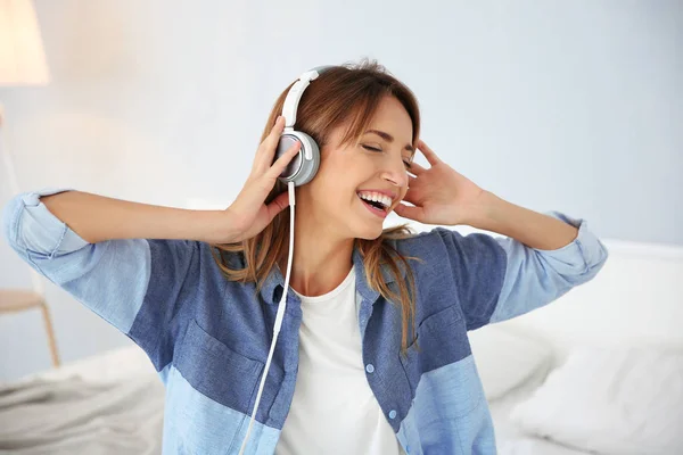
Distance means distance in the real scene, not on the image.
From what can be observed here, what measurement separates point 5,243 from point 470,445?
3.03 metres

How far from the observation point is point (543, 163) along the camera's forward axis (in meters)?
1.96

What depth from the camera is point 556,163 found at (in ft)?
6.38

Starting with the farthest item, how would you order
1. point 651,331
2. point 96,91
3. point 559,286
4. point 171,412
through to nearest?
point 96,91, point 651,331, point 559,286, point 171,412

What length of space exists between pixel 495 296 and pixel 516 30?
3.30ft

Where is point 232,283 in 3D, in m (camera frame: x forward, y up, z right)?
(1.15, -0.10, -0.19)

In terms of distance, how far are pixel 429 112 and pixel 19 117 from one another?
241cm

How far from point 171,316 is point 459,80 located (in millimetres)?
1343

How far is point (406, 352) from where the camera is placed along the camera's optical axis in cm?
120

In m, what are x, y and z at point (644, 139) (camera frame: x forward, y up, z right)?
(1.79, 0.24, 0.84)

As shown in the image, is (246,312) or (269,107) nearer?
(246,312)

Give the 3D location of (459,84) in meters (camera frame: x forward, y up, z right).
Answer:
(2.07, 0.46, 0.38)

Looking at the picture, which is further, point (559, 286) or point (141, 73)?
point (141, 73)

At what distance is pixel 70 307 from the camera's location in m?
3.53

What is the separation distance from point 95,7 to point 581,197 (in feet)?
8.31

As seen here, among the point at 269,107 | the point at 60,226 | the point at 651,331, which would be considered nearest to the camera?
the point at 60,226

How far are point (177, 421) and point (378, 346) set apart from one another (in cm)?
37

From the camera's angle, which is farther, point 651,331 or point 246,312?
point 651,331

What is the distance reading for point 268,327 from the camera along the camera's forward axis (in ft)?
3.75

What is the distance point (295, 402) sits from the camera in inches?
44.8

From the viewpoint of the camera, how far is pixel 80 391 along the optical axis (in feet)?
6.09

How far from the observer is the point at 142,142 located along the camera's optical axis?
3.18 meters

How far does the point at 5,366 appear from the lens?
136 inches
